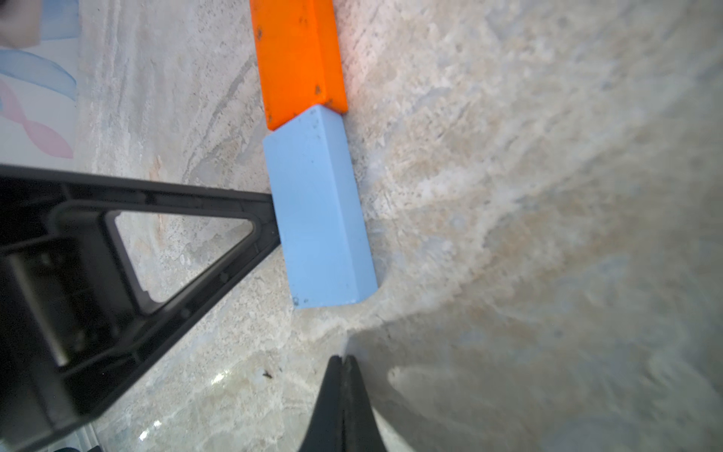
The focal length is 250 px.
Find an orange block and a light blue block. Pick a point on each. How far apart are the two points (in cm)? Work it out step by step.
Orange block: at (295, 25), depth ≈ 8.4 cm
Light blue block: at (325, 242), depth ≈ 8.3 cm
Gap across the image ≈ 6.8 cm
Depth gap = 8.4 − 8.3 = 0.1 cm
Distance = √(gap across the image² + depth gap²) = √(6.8² + 0.1²) = 6.8 cm
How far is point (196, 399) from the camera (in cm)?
16.2
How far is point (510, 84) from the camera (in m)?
0.066
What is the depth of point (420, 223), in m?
0.080
